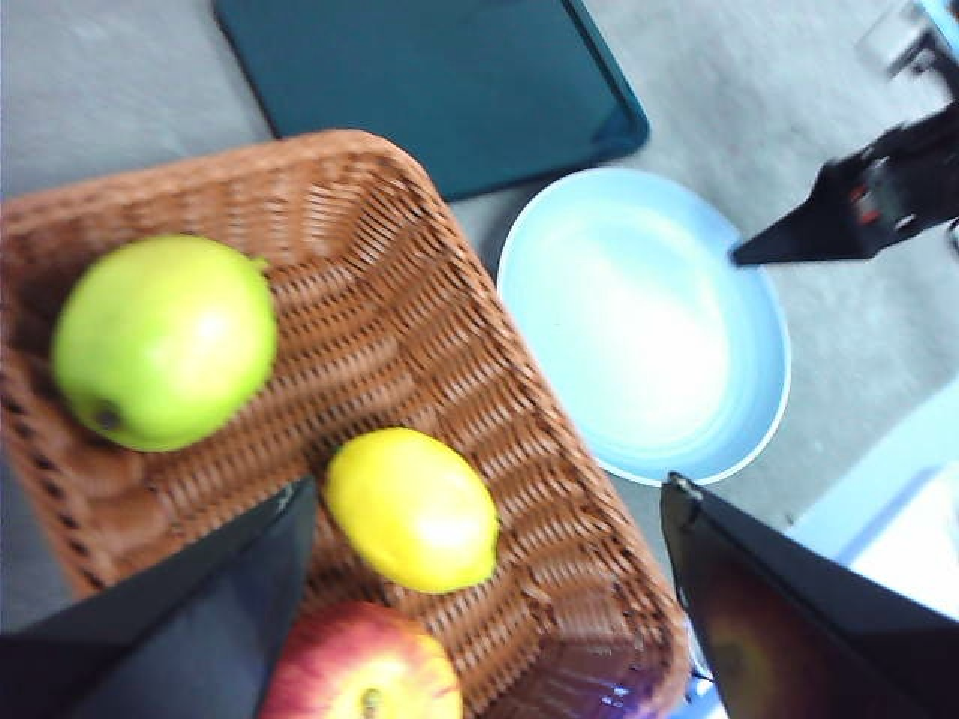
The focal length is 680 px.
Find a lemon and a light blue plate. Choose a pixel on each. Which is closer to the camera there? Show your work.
Lemon: at (405, 498), depth ~ 26.7 cm
Light blue plate: at (657, 337), depth ~ 44.4 cm
Comparison: 26.7 < 44.4
Closer: lemon
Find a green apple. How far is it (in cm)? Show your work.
Location: (165, 336)
Edges: (164, 235), (164, 450)
Apparent span = 450 - 235 = 215 px
Actual span ~ 7.9 cm
Depth = focal length * actual span / apparent span = 680 * 7.9 / 215 = 25.0 cm
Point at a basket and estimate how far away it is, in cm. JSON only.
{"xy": [397, 333], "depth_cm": 34.9}
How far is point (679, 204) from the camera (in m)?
0.494
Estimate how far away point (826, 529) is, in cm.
45.6
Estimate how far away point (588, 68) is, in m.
0.506
